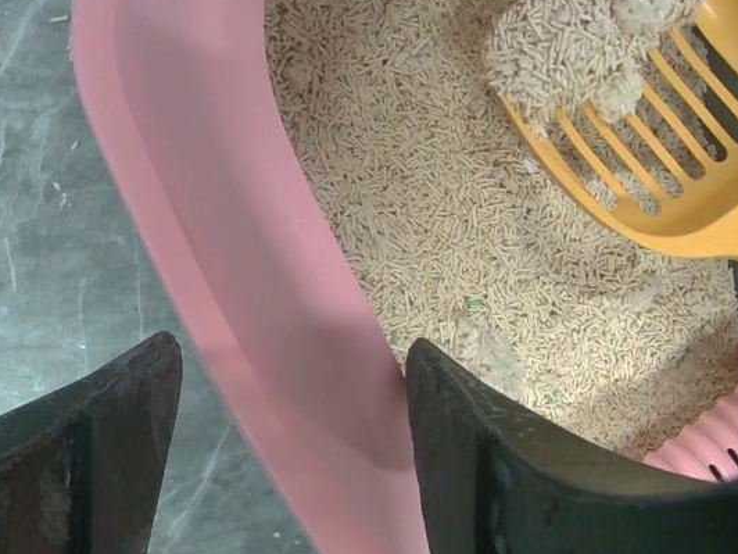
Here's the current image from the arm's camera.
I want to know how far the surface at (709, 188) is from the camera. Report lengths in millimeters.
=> 227
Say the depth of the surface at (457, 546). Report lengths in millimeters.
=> 97
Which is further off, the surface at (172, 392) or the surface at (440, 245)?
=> surface at (440, 245)
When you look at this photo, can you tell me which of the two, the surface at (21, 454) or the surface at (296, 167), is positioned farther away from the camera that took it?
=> surface at (296, 167)
